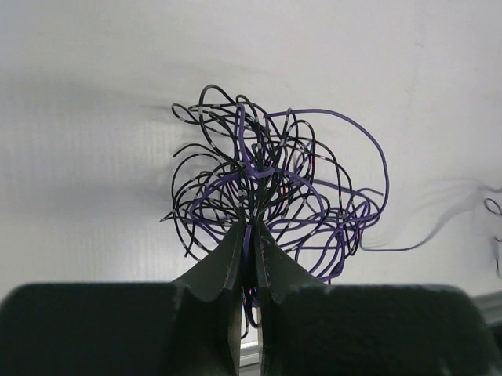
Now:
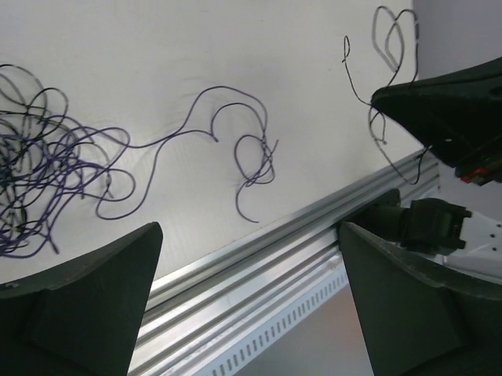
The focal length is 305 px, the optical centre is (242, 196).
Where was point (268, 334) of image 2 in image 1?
out of view
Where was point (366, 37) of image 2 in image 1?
out of view
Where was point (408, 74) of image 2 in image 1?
out of view
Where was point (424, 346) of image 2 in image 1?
on the gripper
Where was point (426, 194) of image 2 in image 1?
out of view
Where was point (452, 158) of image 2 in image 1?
moved
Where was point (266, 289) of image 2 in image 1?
out of view
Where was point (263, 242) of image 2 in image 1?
hidden
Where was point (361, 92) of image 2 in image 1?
out of view
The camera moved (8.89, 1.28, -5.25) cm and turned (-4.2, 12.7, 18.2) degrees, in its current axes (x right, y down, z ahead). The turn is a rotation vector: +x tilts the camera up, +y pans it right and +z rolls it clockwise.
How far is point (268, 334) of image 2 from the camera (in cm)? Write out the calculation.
Match in image 1: out of view, so can't triangulate
Estimated depth ≈ 43.6 cm
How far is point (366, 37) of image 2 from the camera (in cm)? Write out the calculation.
Match in image 1: out of view, so can't triangulate
Estimated depth ≈ 52.0 cm
